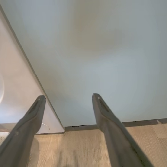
Would you say the point at (62, 130) or the point at (24, 106) is farther from the camera?
That would be the point at (62, 130).
Checking: how far is the point at (5, 78) from my camera right now?
Estimated at 288 mm.
The point at (121, 20) is it farther from camera than the point at (8, 119)?
no
Camera-to-point at (72, 104) range?
The camera is 375 mm from the point at (72, 104).
Looking at this photo, what's the depth of the point at (49, 26)?
That's 212 mm.
